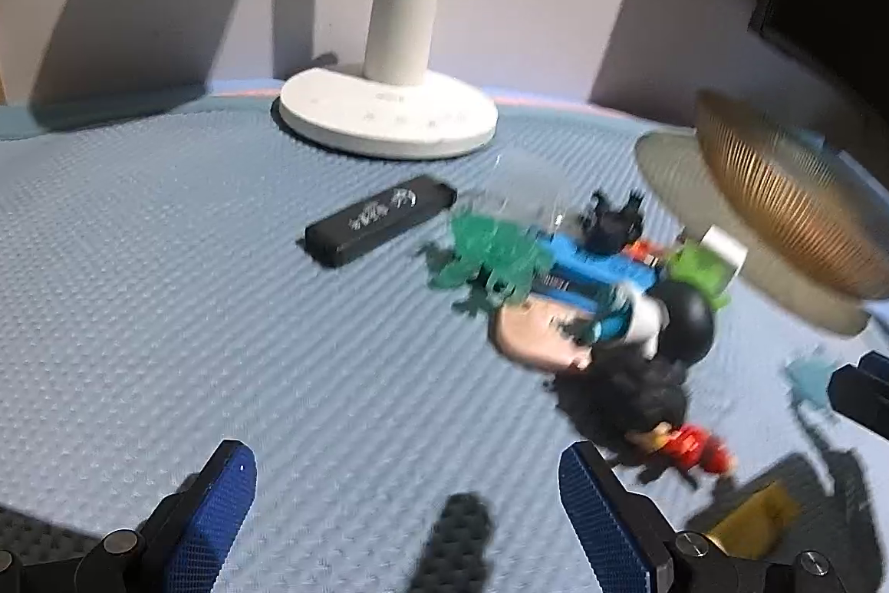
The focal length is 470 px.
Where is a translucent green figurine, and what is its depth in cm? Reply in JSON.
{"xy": [495, 254], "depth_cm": 19.4}
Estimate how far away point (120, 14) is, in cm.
28.7
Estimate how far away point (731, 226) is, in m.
0.299
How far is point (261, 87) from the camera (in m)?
0.353
